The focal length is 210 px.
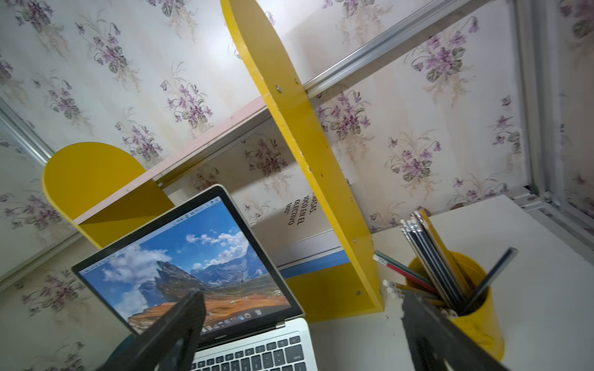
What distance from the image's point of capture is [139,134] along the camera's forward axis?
0.617 meters

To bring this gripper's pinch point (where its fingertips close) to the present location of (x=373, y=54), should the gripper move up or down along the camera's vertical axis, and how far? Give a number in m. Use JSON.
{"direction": "up", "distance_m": 0.278}

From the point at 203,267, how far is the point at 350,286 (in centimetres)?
31.5

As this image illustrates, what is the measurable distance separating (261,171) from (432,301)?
0.462 meters

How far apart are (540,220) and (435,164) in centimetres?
20.4

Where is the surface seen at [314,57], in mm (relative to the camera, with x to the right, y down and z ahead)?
(33, -256, 452)

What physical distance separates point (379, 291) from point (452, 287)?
0.516 ft

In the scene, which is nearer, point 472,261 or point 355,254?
point 472,261

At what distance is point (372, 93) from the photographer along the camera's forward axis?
0.461 m

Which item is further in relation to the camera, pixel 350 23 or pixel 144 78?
pixel 144 78

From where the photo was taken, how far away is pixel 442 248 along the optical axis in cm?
29.2

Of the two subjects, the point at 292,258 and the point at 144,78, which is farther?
the point at 144,78

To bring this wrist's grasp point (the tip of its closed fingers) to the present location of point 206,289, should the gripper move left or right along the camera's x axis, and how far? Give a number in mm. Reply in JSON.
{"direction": "left", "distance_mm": 131}

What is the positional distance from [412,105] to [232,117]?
391mm

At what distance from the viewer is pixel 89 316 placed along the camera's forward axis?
0.655 metres

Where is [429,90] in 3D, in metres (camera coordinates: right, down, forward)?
(0.276, -0.184, 0.438)

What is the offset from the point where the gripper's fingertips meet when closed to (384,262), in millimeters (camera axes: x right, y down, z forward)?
(118, 50, 193)

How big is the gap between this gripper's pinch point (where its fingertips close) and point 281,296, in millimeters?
210

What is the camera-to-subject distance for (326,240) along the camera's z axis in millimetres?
362

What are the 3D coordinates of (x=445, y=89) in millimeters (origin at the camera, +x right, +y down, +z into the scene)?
(303, -183, 432)

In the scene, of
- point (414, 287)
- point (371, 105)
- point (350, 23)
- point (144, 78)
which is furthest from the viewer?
point (144, 78)

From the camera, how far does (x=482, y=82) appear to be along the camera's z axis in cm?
41.4

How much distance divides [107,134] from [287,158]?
561 mm

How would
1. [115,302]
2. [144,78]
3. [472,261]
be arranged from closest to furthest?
[472,261] → [115,302] → [144,78]

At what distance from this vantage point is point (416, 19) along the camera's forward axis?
0.361 metres

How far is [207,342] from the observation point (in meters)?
0.339

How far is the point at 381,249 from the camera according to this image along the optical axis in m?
0.505
